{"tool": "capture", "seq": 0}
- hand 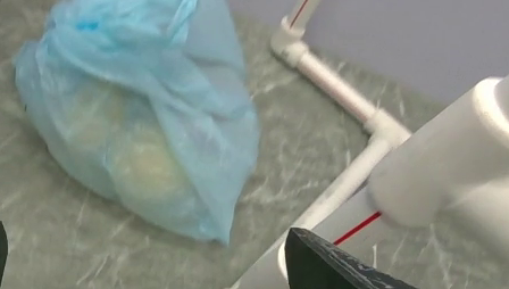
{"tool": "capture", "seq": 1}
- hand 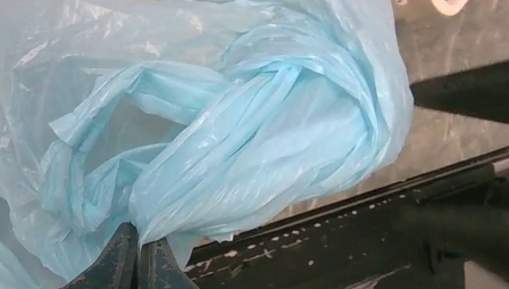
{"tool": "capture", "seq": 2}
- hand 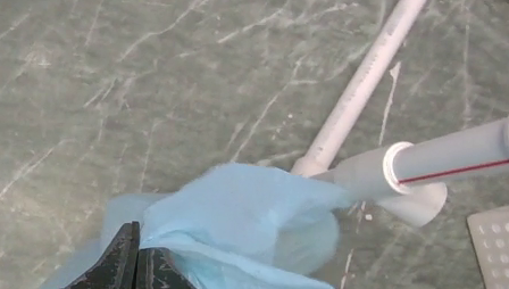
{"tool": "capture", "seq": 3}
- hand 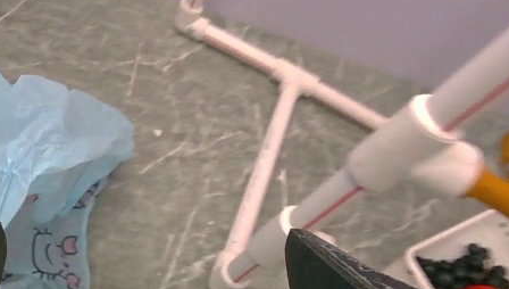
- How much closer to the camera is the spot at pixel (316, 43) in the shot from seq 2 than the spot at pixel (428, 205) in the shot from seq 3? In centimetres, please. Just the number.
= 23.0
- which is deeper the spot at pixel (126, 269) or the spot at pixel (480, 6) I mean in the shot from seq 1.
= spot at pixel (480, 6)
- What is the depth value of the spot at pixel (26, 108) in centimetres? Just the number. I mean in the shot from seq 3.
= 31.0
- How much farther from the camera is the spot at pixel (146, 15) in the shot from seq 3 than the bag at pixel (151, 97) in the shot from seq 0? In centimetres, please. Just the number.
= 35.7
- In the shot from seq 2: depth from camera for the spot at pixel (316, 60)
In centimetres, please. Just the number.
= 53.5
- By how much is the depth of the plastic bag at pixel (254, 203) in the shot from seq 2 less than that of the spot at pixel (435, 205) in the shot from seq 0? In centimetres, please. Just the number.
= 5.4
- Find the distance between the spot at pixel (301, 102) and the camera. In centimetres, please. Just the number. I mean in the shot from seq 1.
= 15.0
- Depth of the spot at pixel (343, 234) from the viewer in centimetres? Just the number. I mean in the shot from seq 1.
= 41.5
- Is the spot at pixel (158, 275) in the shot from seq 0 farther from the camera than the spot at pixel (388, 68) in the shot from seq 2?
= no
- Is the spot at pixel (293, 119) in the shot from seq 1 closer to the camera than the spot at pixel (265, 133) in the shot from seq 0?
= yes
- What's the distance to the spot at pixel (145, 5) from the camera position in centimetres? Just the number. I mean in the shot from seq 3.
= 75.0
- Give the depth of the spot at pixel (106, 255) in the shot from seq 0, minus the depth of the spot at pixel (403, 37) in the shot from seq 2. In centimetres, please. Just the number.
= -12.9
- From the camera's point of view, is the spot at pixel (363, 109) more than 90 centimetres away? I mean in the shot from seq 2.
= no
